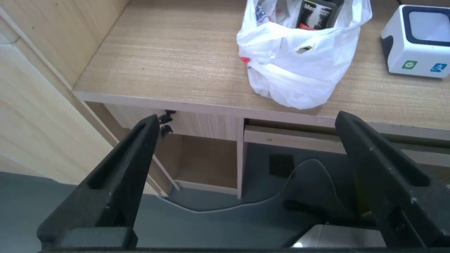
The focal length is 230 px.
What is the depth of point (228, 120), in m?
0.413
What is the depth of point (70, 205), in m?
0.073
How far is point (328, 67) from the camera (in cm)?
29.0
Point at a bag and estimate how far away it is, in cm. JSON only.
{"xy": [296, 74], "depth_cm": 29.5}
